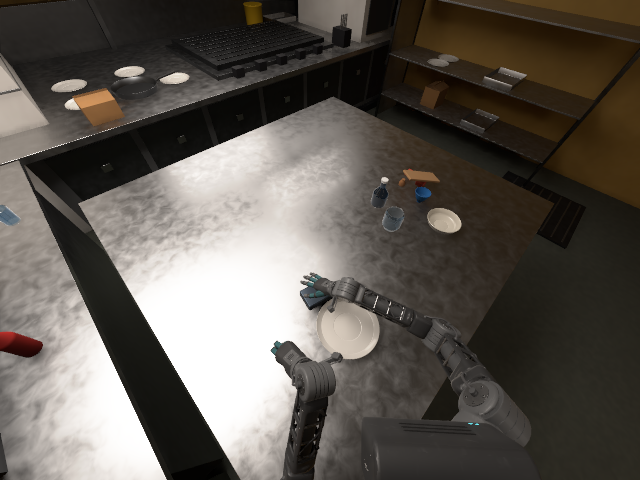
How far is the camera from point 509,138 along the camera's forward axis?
3.123 meters

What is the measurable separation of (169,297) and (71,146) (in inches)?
60.48

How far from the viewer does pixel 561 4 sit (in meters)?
2.570

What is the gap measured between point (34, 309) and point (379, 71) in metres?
4.530

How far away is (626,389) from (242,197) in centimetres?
298.1

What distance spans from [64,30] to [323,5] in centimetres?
291.4

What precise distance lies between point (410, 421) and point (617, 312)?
10.220 ft

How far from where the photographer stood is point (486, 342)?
6.452 ft

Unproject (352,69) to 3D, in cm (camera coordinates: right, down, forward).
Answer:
(44.2, -231.9, 342.6)

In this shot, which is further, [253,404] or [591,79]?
[591,79]

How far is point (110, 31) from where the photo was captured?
2765 millimetres

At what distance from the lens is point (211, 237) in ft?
4.279

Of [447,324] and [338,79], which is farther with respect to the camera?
[338,79]

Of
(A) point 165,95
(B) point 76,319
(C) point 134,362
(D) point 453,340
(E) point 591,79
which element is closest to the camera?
(D) point 453,340

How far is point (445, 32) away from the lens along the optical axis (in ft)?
11.053

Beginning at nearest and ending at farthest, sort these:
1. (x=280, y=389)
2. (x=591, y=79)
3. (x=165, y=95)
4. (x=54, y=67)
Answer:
(x=280, y=389) → (x=165, y=95) → (x=54, y=67) → (x=591, y=79)

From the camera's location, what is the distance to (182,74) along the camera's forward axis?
2429 mm

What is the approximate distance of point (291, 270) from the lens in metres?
1.203

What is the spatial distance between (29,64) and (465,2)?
14.577 ft

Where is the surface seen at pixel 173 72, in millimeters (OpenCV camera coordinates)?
(-1346, -1539, 2314)

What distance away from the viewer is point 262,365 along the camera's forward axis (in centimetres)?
95.0

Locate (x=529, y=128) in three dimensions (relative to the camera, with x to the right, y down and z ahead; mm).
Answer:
(2736, -1456, 3289)
